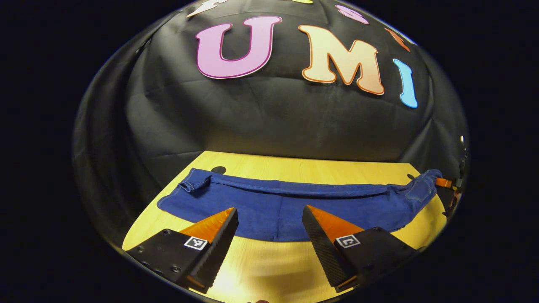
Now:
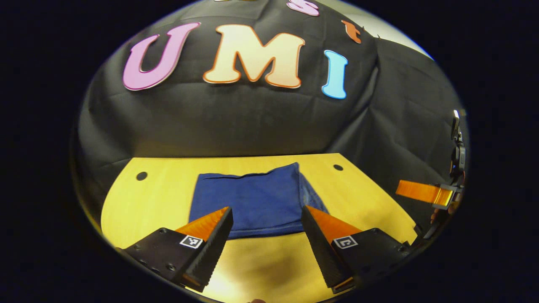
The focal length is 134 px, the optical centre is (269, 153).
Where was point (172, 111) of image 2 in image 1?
[264, 103]
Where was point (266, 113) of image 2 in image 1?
[359, 117]
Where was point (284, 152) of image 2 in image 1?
[367, 159]
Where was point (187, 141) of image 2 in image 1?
[276, 139]
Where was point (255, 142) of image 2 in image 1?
[346, 146]
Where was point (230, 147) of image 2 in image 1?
[321, 149]
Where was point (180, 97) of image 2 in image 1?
[275, 89]
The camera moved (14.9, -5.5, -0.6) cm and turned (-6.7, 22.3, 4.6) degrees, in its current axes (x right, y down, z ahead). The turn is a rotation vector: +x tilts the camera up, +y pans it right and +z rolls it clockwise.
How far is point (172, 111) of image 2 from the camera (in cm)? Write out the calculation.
In image 1: (264, 103)
Lens distortion: too large to triangulate
Depth ≈ 34.9 cm
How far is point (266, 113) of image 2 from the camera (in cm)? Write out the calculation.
In image 1: (359, 117)
Lens distortion: too large to triangulate
Depth ≈ 46.0 cm
